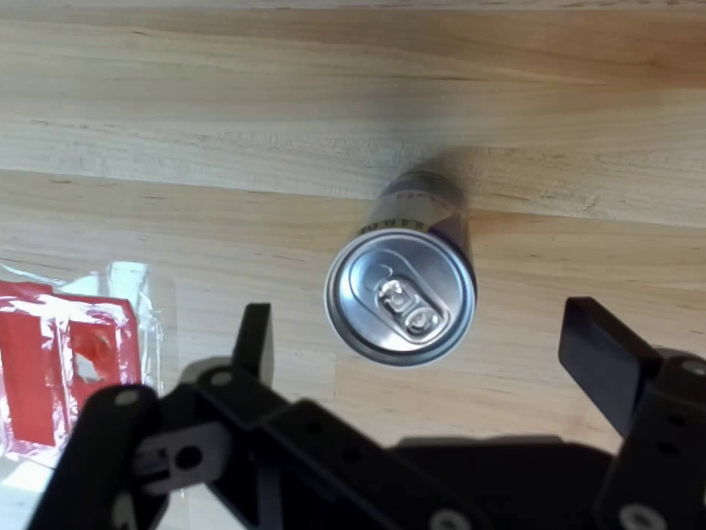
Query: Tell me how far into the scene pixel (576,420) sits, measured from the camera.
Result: 332 millimeters.
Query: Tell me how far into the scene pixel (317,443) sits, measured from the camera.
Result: 86 millimeters.
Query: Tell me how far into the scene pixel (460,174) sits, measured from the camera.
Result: 303 millimeters.
